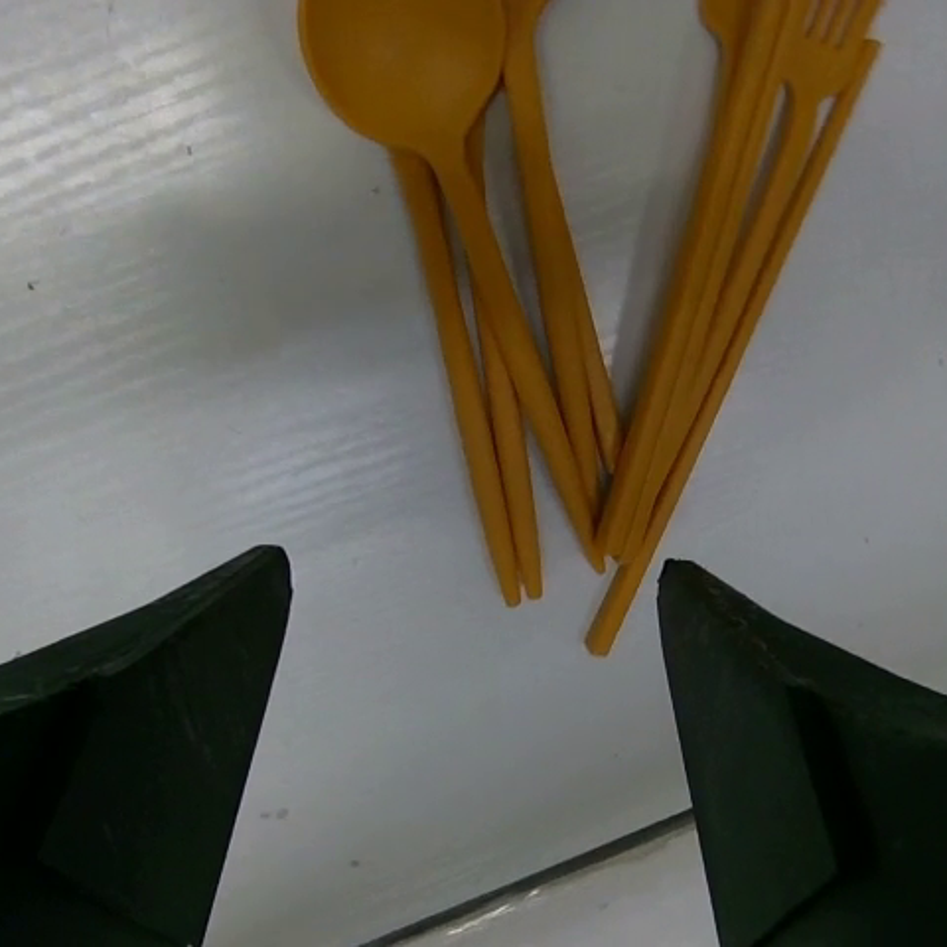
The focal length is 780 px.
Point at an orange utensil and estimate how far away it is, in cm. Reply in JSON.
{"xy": [626, 582], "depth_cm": 24.3}
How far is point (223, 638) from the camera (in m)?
0.12
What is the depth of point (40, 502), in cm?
19.1
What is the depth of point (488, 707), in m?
0.26
